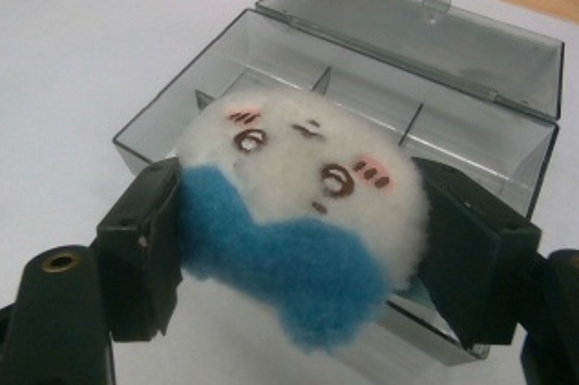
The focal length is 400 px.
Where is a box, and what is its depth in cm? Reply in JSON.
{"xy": [446, 75], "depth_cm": 21.2}
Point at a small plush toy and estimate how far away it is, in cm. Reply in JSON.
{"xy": [304, 208], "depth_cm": 6.7}
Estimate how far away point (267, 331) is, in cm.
18.8
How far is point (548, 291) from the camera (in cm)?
6.2
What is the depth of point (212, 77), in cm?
24.7
